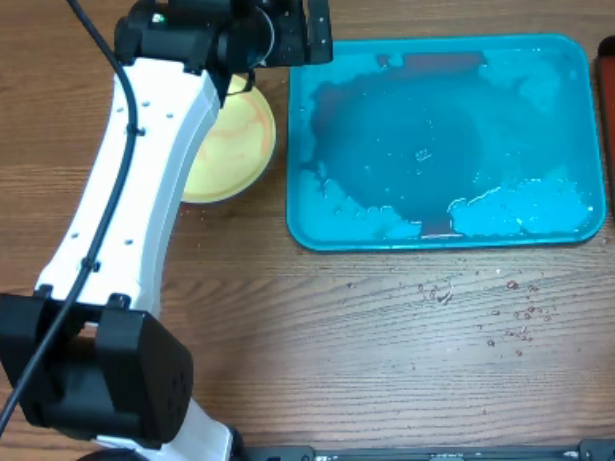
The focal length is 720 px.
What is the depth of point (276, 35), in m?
0.683
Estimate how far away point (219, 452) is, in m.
0.661
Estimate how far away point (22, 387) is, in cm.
44.3
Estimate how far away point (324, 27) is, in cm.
70.4
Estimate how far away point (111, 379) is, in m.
0.428
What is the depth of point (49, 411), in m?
0.459
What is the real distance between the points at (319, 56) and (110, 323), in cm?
37.0
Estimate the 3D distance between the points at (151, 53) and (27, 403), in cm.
24.2
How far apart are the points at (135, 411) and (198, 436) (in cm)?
18.6
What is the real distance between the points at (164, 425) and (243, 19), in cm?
32.9
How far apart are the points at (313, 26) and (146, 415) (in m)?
0.399
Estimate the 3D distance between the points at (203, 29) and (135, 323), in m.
0.216
